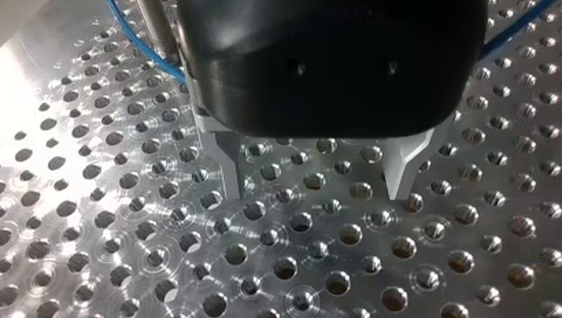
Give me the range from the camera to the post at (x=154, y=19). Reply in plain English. About 211 mm from the camera.
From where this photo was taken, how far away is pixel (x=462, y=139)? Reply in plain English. The camera is 182 mm from pixel (x=462, y=139).
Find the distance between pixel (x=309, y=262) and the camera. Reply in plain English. About 156 mm from the camera.
